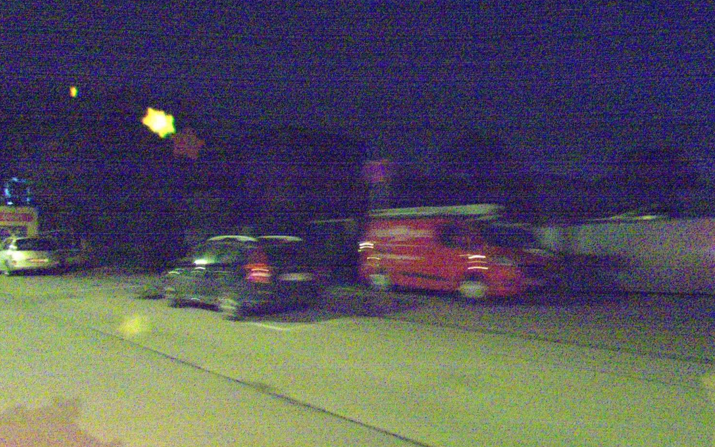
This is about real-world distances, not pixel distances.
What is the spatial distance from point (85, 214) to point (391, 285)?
19.5 metres

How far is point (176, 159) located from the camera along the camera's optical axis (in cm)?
2232

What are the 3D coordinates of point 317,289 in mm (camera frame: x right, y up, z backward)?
(-737, -1192, -8980)

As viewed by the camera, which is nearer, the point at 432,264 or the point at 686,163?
the point at 432,264

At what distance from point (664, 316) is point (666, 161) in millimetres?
48968

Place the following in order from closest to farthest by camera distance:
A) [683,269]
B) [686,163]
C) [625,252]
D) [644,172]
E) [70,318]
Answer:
[70,318] → [683,269] → [625,252] → [644,172] → [686,163]

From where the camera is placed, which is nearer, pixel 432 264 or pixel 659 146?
pixel 432 264

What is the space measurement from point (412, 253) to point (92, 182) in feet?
52.0

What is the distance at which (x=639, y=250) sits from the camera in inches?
495

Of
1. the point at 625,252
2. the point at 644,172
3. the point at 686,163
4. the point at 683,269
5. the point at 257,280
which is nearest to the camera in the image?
the point at 257,280

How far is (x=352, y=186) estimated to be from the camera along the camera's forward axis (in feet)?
142

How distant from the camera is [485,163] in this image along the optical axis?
216 feet

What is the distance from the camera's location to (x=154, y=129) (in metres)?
24.7

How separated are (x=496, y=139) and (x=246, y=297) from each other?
60512 mm

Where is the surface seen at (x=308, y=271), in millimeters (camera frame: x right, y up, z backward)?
(-897, -868, -8931)

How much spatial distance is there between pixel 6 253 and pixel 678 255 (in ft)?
83.2

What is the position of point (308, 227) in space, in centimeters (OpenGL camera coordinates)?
(-178, -15, -1767)

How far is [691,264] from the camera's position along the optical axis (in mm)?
11704

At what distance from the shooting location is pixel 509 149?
67500 millimetres

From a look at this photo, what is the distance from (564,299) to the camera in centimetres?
1184

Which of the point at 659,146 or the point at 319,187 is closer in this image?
the point at 319,187

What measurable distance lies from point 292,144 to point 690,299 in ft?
104

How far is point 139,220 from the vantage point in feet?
73.3
